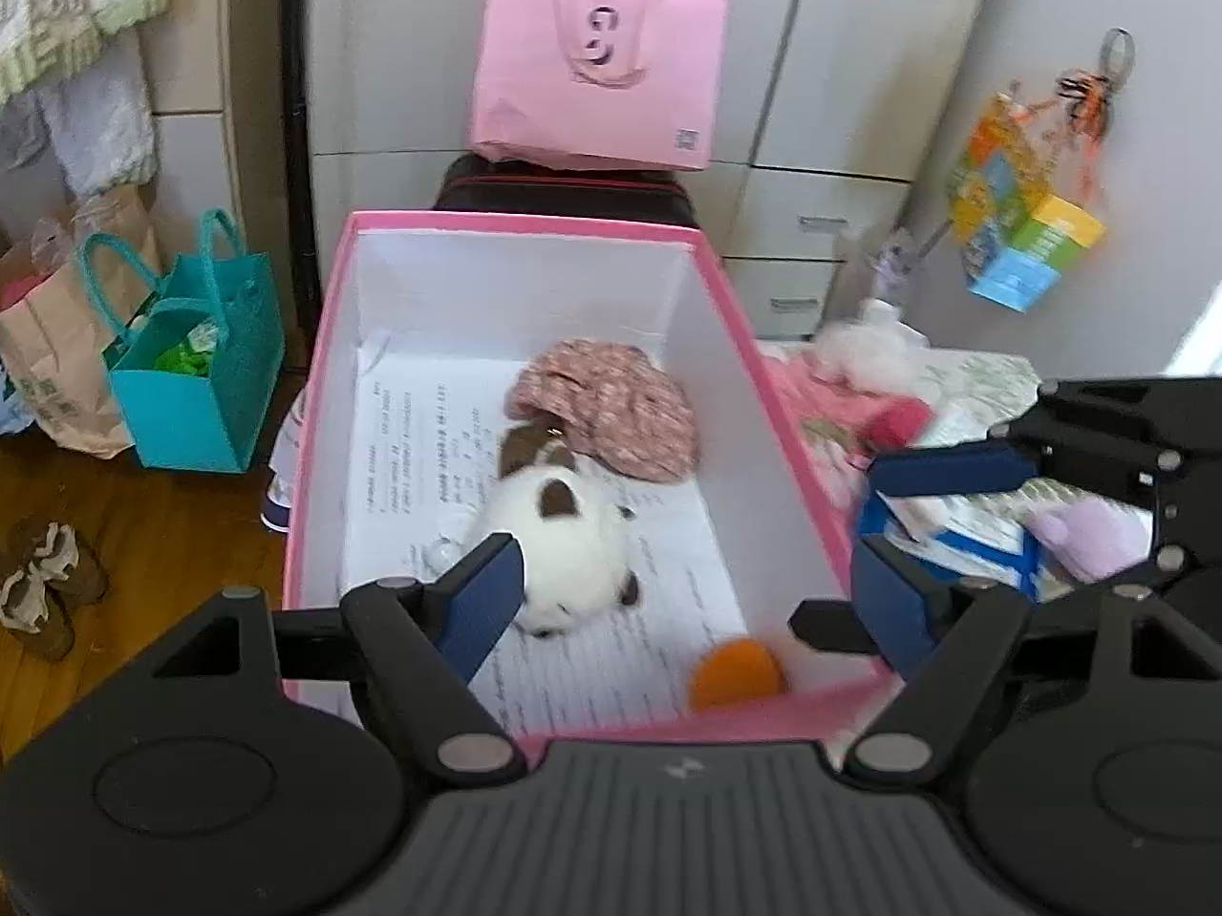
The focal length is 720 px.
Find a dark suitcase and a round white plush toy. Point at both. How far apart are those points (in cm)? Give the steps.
Dark suitcase: pixel (478, 185), depth ≈ 88.5 cm
Round white plush toy: pixel (563, 517), depth ≈ 29.0 cm
Gap in the image plane ≈ 37.7 cm
Depth gap = 88.5 - 29.0 = 59.5 cm
Distance = √(gap in the image plane² + depth gap²) = √(37.7² + 59.5²) = 70.4 cm
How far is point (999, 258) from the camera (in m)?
0.884
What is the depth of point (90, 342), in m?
0.743
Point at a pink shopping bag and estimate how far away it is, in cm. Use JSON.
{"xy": [600, 69], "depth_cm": 84.9}
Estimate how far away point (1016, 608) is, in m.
0.093
